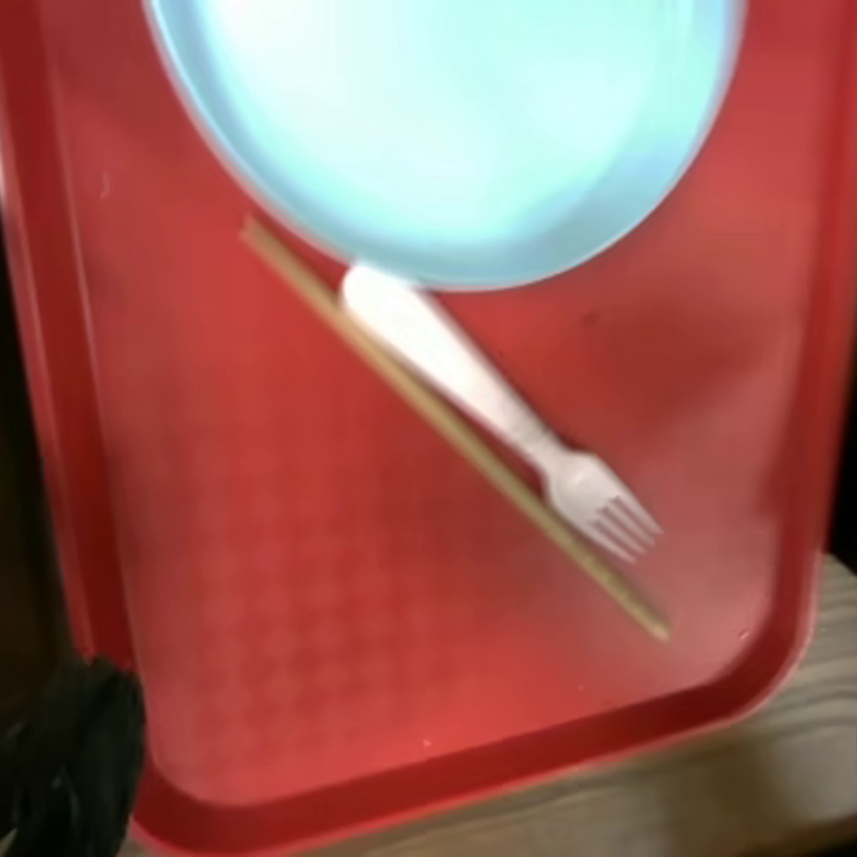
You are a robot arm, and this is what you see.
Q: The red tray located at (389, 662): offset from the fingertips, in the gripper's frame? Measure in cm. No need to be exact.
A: In the end effector's own frame, reaching the red tray located at (389, 662) takes a move of 4 centimetres left, 14 centimetres down and 15 centimetres forward.
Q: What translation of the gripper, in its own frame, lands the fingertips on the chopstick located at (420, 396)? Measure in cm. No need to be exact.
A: Move 3 centimetres left, 4 centimetres down and 18 centimetres forward.
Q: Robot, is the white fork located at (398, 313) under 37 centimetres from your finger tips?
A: yes
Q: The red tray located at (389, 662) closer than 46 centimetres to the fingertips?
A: yes
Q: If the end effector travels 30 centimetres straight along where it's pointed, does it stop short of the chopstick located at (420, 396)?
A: no
